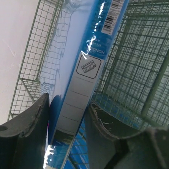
Relative to the gripper, the blue folder at (x=85, y=62) is on the right.
